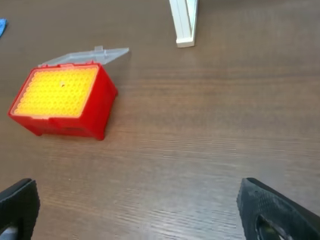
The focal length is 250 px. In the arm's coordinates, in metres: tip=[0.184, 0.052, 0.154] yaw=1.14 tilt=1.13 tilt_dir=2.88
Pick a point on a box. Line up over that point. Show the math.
Box: pixel (64, 102)
Where the gripper would land: (198, 237)
Error right in the picture: about -0.141 m
Error up in the picture: about 0.147 m
Picture right, in the arm's axes = (cos(yaw), sin(yaw)) = (cos(1.14), sin(1.14)) = (0.418, 0.909)
Picture up, in the arm's axes = (-sin(yaw), cos(yaw)) = (-0.909, 0.418)
Move = error right * picture right + error up * picture up = -0.141 * (0.418, 0.909) + 0.147 * (-0.909, 0.418) = (-0.193, -0.067) m
Goal = tip + move = (0.184, 0.052) + (-0.193, -0.067) = (-0.009, -0.015) m
Distance to move = sqrt((-0.193)^2 + (-0.067)^2) = 0.204 m
Already lined up (within 0.02 m)? 0.204 >= 0.02, so no
